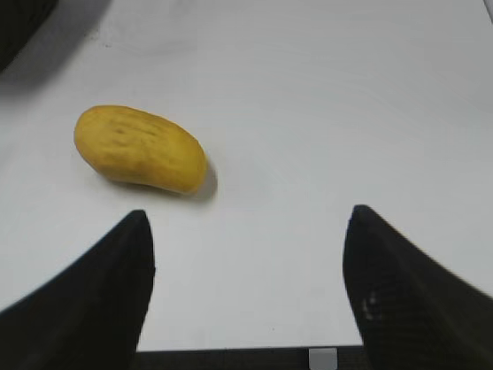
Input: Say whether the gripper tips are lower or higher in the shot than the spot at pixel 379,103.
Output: lower
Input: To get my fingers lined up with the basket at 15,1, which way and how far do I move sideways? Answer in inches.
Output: left 8.1
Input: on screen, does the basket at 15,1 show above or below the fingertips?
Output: above
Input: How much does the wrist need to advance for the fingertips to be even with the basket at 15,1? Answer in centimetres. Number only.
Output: 31.8
